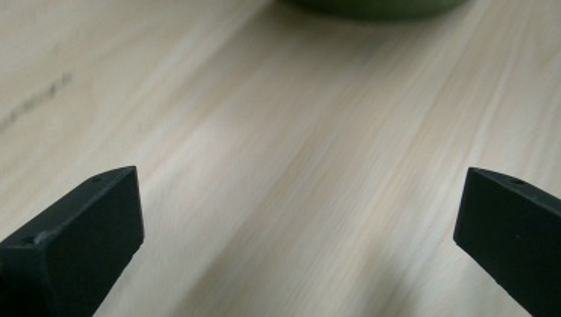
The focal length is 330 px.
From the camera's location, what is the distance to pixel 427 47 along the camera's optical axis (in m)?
0.177

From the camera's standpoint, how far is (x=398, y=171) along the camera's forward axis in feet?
0.460

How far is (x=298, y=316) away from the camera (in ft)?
0.367

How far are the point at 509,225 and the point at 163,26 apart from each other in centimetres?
18.3

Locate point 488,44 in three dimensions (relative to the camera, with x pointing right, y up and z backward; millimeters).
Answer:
(113, 62, -179)

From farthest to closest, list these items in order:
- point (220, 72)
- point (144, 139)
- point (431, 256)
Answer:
point (220, 72) → point (144, 139) → point (431, 256)

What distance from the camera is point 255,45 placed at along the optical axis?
0.175 meters

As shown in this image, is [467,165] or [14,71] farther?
[14,71]

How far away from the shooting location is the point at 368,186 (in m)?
0.137

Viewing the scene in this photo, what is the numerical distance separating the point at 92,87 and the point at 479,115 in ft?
0.621

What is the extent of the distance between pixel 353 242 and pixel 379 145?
0.046 metres

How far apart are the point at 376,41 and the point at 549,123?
0.297 ft

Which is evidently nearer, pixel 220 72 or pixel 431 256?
pixel 431 256

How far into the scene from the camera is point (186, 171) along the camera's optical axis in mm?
138

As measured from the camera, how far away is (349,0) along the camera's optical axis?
17.0 cm

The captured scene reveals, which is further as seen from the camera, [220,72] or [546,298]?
[220,72]

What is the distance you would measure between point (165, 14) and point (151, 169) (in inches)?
4.04

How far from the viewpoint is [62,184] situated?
5.25 inches

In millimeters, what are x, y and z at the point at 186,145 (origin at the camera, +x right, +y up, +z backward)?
(-42, 6, -144)

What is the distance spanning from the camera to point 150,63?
0.167m

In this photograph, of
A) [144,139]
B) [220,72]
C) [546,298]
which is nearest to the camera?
[546,298]

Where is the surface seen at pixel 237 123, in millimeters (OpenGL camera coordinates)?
(-20, 16, -150)

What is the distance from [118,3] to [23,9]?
2.25 inches
